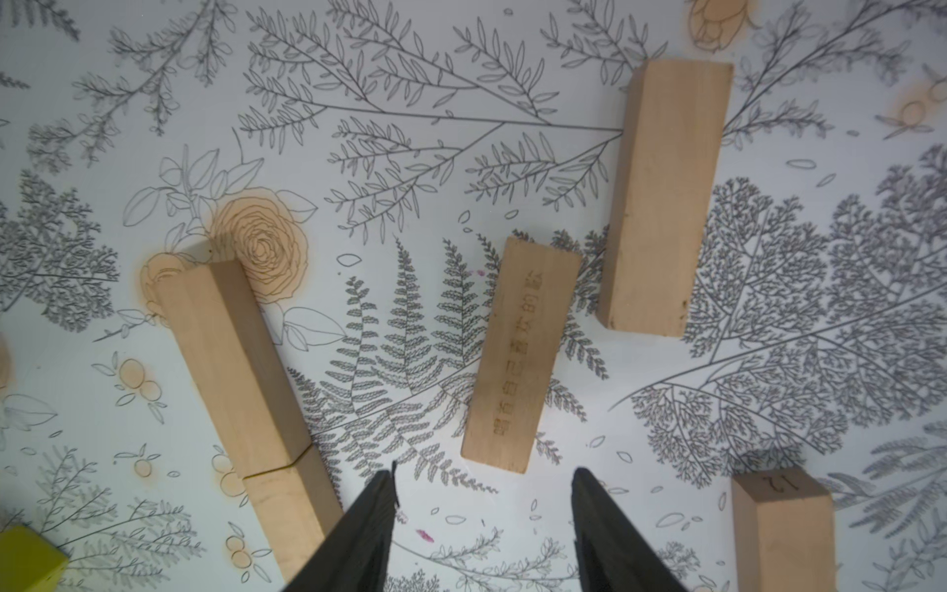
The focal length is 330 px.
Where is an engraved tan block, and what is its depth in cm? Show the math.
Pixel: (521, 353)
Edges: (483, 346), (554, 365)
Size in the image = sqrt((554 - 483)**2 + (365 - 346)**2) = 73 px
True size ~ 2.5 cm
Distance from the camera = focal length * true size / size in the image = 330 * 2.5 / 73 = 11.3 cm
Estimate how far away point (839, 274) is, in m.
0.115
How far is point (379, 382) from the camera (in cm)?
13.4
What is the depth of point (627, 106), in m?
0.109
